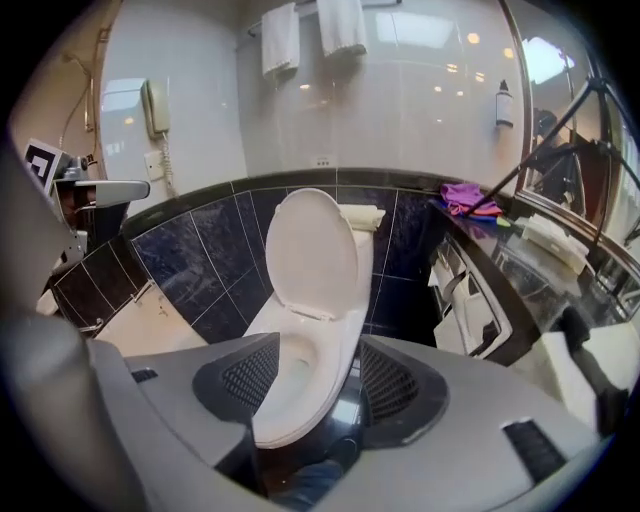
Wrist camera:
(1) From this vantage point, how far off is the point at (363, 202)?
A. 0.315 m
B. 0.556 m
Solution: B. 0.556 m
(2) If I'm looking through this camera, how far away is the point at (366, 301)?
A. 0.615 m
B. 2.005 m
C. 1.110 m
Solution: A. 0.615 m
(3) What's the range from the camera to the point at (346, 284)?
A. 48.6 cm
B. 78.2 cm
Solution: A. 48.6 cm
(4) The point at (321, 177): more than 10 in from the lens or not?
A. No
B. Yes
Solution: B. Yes
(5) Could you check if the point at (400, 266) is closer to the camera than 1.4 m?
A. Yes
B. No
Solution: A. Yes
